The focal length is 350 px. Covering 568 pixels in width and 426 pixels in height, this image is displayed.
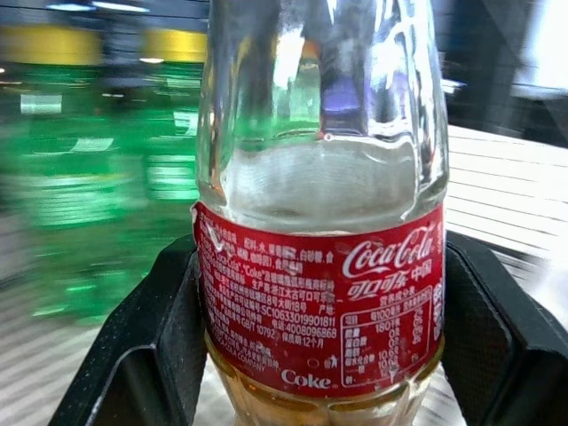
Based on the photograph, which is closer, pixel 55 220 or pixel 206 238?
pixel 206 238

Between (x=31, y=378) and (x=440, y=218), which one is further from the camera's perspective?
(x=31, y=378)

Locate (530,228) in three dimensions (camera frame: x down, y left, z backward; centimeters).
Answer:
(1.6, -23.1, -32.6)

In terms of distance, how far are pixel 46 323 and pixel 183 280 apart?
0.631 feet

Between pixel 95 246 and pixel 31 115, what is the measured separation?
2.75 inches

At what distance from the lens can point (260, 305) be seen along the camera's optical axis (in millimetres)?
62

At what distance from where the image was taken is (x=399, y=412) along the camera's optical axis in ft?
0.23

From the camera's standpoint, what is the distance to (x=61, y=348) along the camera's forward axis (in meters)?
0.19

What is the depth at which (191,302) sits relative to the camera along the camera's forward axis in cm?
7.3

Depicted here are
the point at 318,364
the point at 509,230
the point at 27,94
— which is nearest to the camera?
the point at 318,364

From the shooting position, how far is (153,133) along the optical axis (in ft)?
0.63

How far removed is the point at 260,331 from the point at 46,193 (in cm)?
16.0

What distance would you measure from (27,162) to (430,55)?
0.18m

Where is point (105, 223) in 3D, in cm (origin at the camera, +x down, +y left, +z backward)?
(0.6, 9.4, -18.4)

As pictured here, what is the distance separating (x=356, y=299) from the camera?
0.06 metres

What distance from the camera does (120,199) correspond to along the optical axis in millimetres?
184

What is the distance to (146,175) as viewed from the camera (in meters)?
0.19

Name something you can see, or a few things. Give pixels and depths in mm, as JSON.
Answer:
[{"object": "bottle", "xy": [320, 266], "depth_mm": 57}]
